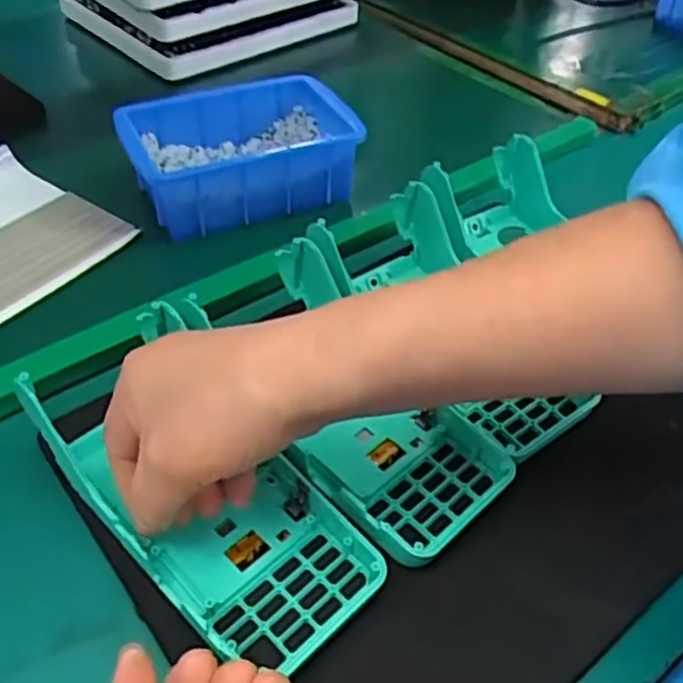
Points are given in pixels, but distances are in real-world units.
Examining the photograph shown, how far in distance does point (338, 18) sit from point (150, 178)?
38.1cm

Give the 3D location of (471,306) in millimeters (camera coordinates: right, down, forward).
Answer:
(47, -13, 258)

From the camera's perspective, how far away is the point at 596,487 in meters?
0.34

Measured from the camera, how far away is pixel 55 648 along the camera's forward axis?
0.35 m

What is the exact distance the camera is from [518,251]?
0.890 ft

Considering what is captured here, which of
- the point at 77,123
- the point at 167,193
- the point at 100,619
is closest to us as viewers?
the point at 100,619

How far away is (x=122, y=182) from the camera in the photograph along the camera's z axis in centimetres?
48.7

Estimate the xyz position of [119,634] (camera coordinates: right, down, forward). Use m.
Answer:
(-0.111, 0.147, 0.357)

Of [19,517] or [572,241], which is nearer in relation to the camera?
[572,241]

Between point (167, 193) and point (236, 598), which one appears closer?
point (236, 598)

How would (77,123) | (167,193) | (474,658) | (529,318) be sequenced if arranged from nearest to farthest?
(529,318) < (474,658) < (167,193) < (77,123)

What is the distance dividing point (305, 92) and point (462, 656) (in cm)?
39.4

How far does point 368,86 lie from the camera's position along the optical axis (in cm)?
67.5

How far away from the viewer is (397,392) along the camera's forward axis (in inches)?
10.39

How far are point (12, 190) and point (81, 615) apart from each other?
1.022ft

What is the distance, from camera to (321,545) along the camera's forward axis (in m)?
0.32

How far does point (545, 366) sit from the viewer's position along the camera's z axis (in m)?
0.26

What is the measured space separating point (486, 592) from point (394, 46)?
1.858 feet

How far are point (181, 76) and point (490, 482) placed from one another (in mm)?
454

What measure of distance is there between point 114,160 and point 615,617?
1.373 ft

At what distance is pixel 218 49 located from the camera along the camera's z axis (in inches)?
24.99

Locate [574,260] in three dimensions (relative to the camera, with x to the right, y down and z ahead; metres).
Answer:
(0.085, -0.029, 0.260)

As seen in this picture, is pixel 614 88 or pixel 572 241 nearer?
pixel 572 241
